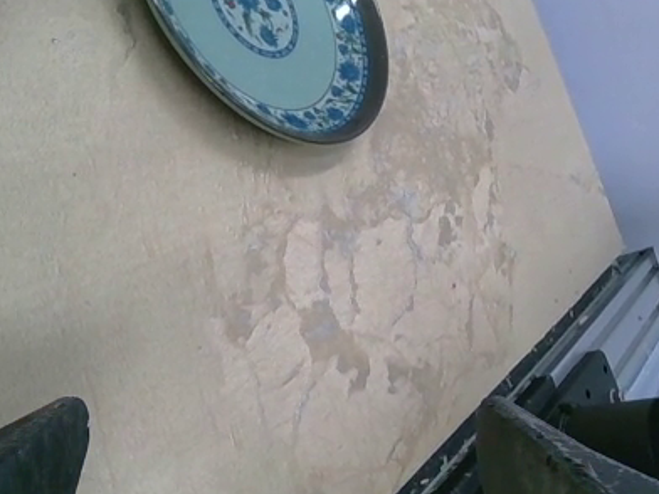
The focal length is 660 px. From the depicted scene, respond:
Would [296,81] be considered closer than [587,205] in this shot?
Yes

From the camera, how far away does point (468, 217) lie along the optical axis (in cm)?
41.1

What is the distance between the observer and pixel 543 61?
0.57 m

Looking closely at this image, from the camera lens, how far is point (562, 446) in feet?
0.36

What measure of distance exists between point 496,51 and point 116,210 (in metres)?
0.37

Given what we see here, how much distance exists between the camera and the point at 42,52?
231 millimetres

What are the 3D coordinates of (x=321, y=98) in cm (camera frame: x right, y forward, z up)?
(-0.4, 32.9, 7.3)

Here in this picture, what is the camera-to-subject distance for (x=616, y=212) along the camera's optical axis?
2.056 ft

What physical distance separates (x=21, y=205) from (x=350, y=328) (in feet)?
0.51

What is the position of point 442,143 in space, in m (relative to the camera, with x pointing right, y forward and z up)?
(0.070, 0.412, 0.063)

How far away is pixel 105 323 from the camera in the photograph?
218 millimetres

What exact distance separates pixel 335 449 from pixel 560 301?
26.2 cm

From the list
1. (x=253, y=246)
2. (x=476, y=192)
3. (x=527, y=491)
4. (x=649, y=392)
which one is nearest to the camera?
(x=527, y=491)

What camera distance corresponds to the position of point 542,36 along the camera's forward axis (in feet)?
1.92

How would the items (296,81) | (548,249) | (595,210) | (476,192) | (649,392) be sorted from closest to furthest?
(296,81), (476,192), (548,249), (649,392), (595,210)

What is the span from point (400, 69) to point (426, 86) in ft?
0.08

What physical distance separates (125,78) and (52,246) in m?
0.08

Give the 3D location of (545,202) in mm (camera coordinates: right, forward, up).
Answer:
(162, 498, 33)

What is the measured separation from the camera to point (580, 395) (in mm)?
429

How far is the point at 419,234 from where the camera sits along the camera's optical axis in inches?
14.43

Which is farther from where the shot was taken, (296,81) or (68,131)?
(296,81)

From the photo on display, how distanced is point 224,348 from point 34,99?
11.0 cm

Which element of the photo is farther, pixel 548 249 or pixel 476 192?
pixel 548 249
